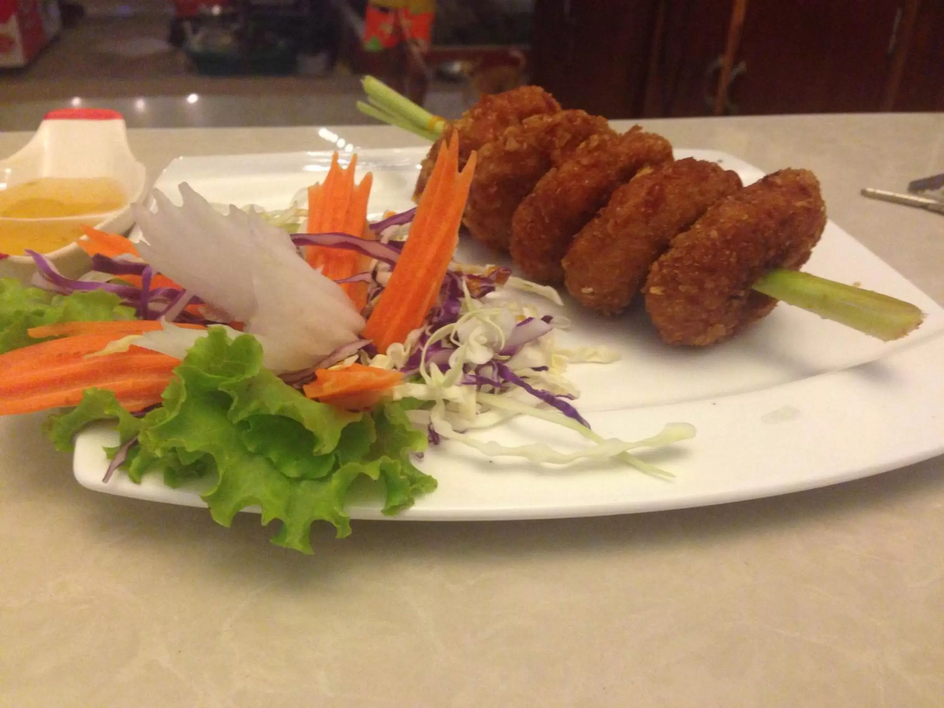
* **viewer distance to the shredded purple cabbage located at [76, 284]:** 11 inches
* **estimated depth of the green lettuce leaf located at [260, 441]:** 9 inches
